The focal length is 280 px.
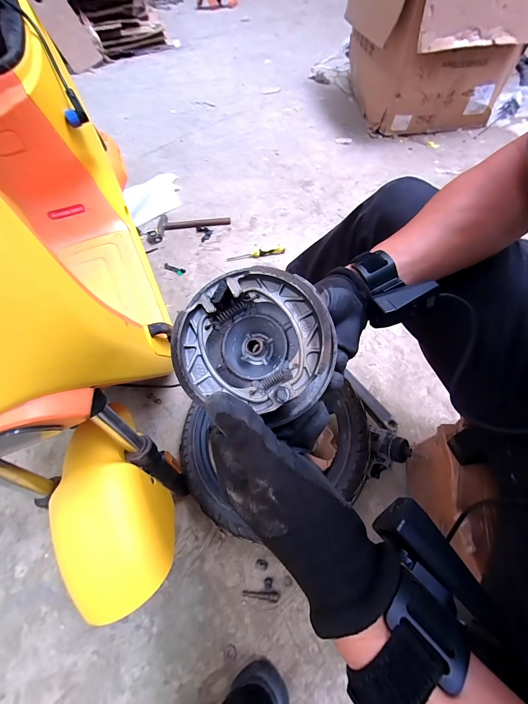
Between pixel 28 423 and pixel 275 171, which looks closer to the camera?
pixel 28 423

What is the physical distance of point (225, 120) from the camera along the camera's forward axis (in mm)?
1554

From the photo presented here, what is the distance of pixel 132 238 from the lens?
764 millimetres

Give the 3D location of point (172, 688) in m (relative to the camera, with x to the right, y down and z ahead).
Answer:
(-0.149, 0.549, 0.449)

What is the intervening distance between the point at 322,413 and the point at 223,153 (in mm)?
1572

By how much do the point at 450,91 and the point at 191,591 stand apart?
6.321 feet

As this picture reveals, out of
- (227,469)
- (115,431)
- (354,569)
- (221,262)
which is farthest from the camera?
(221,262)

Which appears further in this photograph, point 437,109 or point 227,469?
point 437,109

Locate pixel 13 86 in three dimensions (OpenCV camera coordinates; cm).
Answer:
(-44.9, -47.6, 49.4)

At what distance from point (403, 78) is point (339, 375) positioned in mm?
1541

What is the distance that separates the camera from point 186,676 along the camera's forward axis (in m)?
0.457

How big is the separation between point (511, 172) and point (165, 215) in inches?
44.01

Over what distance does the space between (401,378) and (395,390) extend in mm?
39

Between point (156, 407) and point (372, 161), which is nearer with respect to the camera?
point (156, 407)

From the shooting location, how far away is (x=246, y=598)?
498mm

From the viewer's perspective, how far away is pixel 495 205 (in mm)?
271

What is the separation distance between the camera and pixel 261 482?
0.153m

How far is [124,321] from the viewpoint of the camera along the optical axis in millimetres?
350

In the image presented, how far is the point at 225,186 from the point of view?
121.2cm

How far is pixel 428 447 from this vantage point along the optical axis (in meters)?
0.521

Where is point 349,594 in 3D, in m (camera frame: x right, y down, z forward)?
(0.042, 0.119, 0.135)

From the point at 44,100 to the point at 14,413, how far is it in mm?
639

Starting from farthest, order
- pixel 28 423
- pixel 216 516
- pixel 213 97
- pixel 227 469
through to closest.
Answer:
1. pixel 213 97
2. pixel 216 516
3. pixel 28 423
4. pixel 227 469
